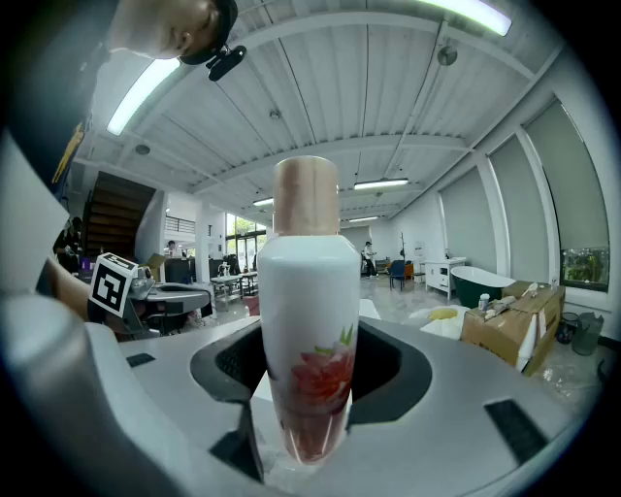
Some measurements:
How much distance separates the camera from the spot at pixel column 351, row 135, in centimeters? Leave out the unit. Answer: 186.0
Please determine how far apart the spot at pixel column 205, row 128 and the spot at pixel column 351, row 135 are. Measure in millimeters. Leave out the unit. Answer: 2073
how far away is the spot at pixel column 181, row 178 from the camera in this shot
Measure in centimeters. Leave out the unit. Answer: 215.1
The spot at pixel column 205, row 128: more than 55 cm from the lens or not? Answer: yes
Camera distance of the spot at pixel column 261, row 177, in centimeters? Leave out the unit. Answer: 275.7
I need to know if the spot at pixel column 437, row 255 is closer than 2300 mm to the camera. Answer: no
